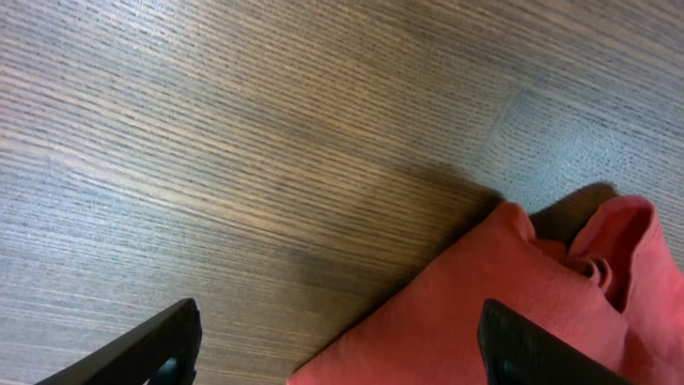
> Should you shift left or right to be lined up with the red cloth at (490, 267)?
right
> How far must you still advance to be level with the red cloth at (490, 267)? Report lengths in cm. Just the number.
4.9
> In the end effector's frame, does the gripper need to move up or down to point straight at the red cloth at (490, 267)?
down
